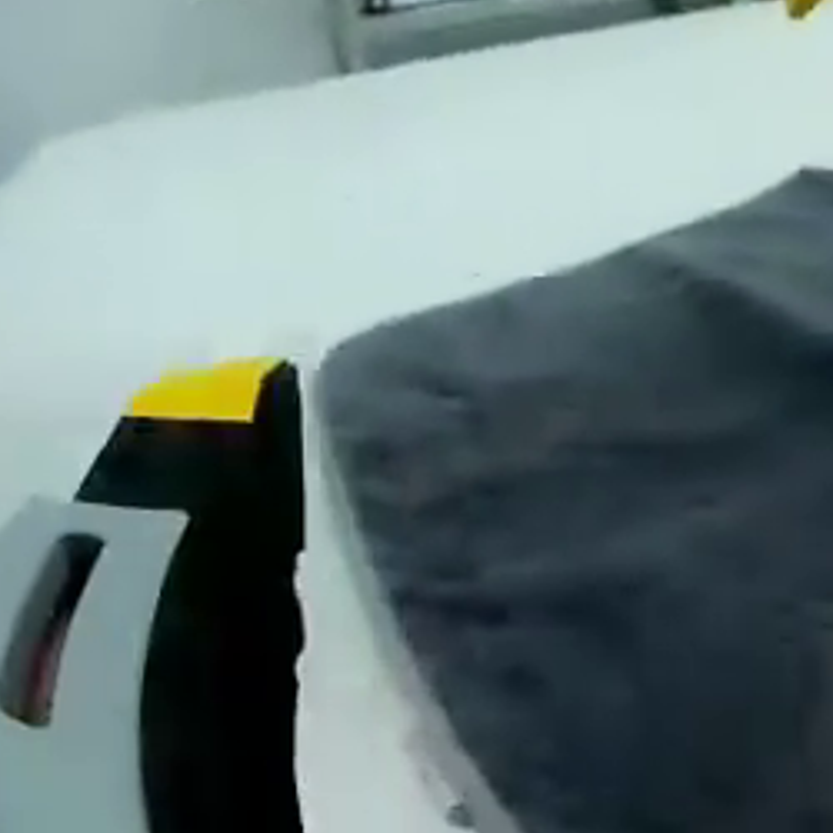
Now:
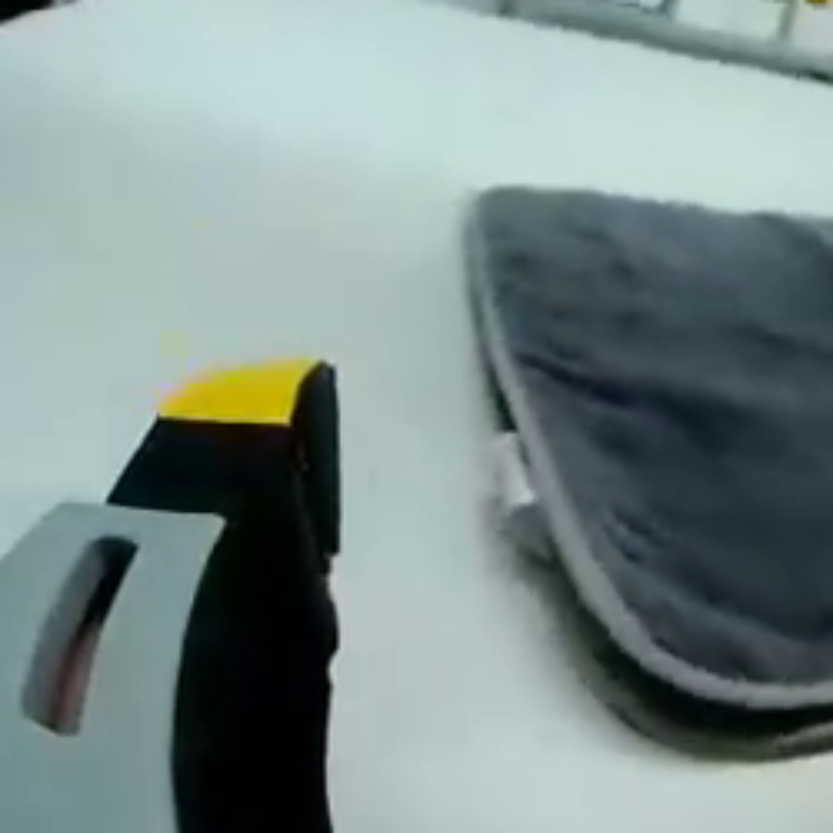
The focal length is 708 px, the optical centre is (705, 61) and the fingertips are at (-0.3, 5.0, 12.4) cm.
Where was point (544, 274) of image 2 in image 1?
[404, 466]
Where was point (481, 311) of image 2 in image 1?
[350, 540]
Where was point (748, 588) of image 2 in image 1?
[699, 822]
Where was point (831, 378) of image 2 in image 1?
[730, 474]
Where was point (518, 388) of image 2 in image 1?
[399, 647]
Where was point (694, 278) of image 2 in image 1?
[551, 392]
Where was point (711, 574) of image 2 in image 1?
[657, 817]
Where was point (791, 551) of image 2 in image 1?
[736, 754]
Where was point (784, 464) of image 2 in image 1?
[701, 632]
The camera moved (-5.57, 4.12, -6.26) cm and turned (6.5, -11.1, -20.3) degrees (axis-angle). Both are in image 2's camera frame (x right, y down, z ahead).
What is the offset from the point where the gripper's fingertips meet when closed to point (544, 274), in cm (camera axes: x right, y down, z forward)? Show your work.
Match in image 1: (404, 466)
Lens distortion: too large to triangulate
Depth: about 28.5 cm
Right of the camera: about -6.8 cm
Down from the camera: about 9.0 cm
Offset = (right, down, depth) - fingertips = (-6.8, 9.0, 28.5) - (-0.3, 5.0, 12.4) = (-6.5, 4.0, 16.1) cm
Between the fingers? no
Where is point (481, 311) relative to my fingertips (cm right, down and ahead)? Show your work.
Match in image 1: (350, 540)
Lens distortion: too large to triangulate
Depth: about 25.0 cm
Right of the camera: about -8.6 cm
Down from the camera: about 9.6 cm
Offset = (right, down, depth) - fingertips = (-8.6, 9.6, 25.0) - (-0.3, 5.0, 12.4) = (-8.3, 4.6, 12.6) cm
Between the fingers? no
